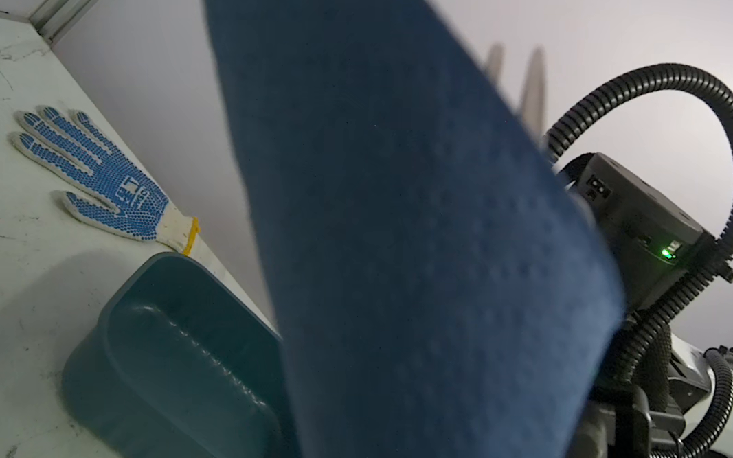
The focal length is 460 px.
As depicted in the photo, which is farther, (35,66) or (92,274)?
(35,66)

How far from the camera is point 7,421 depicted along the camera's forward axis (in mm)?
373

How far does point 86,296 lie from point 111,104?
14.23 inches

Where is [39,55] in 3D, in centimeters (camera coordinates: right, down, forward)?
(-41.4, -21.2, 62.6)

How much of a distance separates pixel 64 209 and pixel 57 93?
18.1 centimetres

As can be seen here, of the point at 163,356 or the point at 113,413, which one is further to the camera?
the point at 163,356

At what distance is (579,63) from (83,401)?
65.1 cm

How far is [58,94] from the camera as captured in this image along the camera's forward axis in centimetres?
60.9

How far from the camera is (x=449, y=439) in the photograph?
0.066m

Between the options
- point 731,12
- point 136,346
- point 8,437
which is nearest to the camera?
point 8,437

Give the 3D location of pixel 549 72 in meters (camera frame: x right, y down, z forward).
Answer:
(0.265, -0.211, 0.620)

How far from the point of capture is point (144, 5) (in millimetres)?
683

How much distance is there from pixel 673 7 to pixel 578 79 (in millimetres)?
158

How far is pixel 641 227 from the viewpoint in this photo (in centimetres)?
18.8

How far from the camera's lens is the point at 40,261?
1.518ft

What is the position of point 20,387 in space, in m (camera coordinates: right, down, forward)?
(-0.250, 0.104, 0.392)

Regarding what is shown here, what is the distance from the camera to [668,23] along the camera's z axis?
574mm

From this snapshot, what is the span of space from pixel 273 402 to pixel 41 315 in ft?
0.794

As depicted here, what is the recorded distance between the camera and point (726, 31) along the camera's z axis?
562 mm

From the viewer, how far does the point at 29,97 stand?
0.569 m

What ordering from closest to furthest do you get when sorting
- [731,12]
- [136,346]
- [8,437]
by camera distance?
1. [8,437]
2. [136,346]
3. [731,12]

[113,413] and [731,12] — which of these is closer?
[113,413]

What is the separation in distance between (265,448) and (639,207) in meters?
0.470
